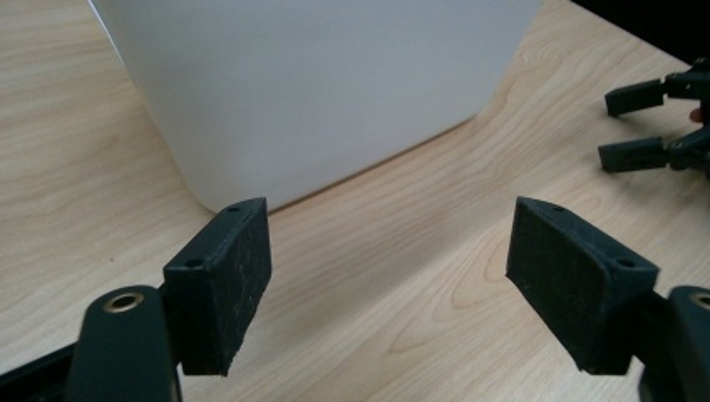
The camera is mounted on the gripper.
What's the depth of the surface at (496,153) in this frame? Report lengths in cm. 28.9 cm
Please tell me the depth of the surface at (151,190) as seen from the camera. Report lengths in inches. 9.1 in
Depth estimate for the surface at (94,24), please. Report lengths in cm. 32.8 cm
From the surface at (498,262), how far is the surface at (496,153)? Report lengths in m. 0.099 m
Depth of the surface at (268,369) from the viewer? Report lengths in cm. 17.9 cm
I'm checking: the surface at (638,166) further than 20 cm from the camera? yes
